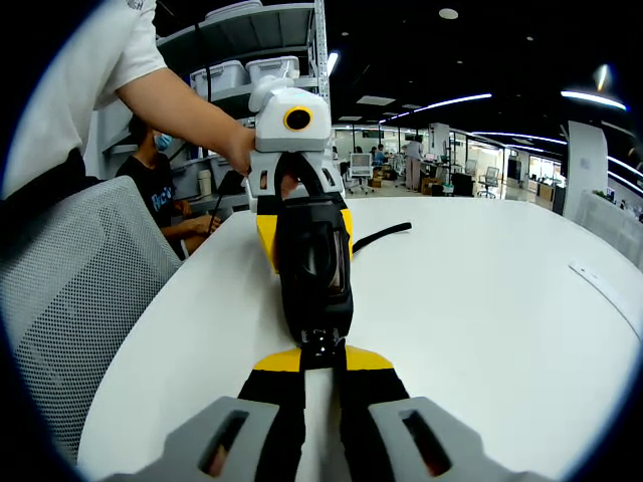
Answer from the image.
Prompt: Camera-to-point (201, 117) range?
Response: 21.9 cm

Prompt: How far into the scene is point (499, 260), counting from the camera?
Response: 20.9 cm

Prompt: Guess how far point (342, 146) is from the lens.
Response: 525.0 cm

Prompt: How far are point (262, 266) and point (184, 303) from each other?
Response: 10.1 cm

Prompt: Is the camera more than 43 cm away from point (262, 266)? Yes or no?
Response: no

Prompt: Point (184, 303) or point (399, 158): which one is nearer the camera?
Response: point (184, 303)

